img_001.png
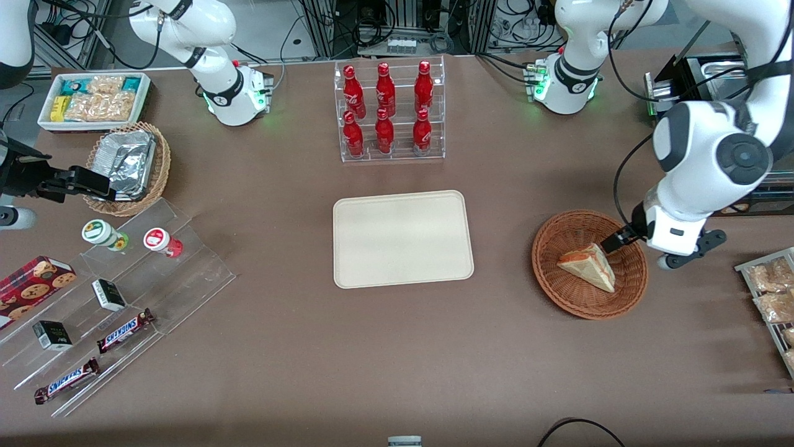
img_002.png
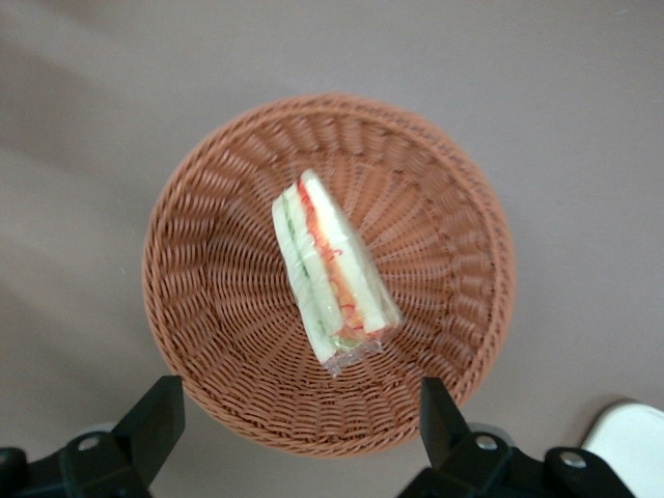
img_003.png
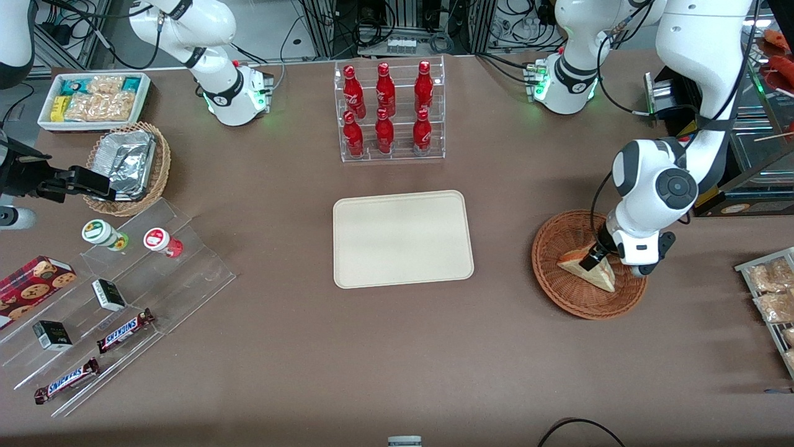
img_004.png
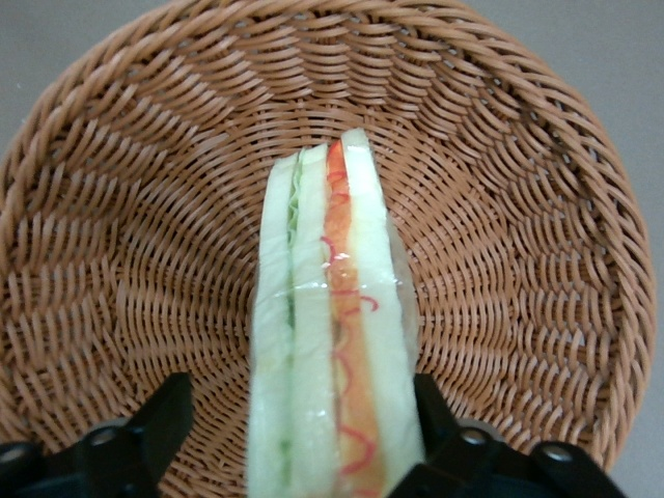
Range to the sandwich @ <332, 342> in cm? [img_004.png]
12.5 cm
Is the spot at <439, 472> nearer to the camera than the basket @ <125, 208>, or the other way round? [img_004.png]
The spot at <439, 472>
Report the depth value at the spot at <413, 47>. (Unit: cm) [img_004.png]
16.5 cm
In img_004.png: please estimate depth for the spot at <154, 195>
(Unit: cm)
20.6 cm
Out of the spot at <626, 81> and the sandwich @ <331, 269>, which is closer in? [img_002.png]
The sandwich @ <331, 269>
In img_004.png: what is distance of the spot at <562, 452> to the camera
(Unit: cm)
9.6 cm
